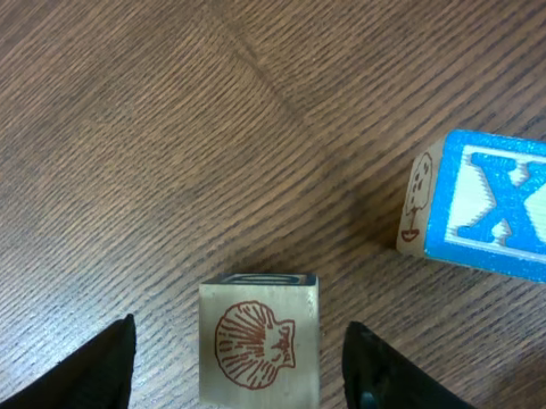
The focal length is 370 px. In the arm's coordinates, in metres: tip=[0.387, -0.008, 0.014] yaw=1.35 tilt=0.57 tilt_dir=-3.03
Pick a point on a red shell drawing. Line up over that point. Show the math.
Red shell drawing: pixel (256, 342)
Going straight down, the gripper lands at: (238, 338)
Offset right in the picture ~ 0.006 m
Offset up in the picture ~ 0.000 m
Picture right, in the arm's axes = (cos(yaw), sin(yaw)) = (cos(1.35), sin(1.35)) = (0.219, 0.976)
Picture up, in the arm's axes = (-sin(yaw), cos(yaw)) = (-0.976, 0.219)
Move = offset right * picture right + offset up * picture up = 0.006 * (0.219, 0.976) + 0.000 * (-0.976, 0.219) = (0.001, 0.006) m
New position = tip + move = (0.387, -0.008) + (0.001, 0.006) = (0.388, -0.002) m
Distance to move = sqrt(0.001**2 + 0.006**2) = 0.006 m
Lined up already (within 0.02 m)? 0.006 < 0.02, so yes
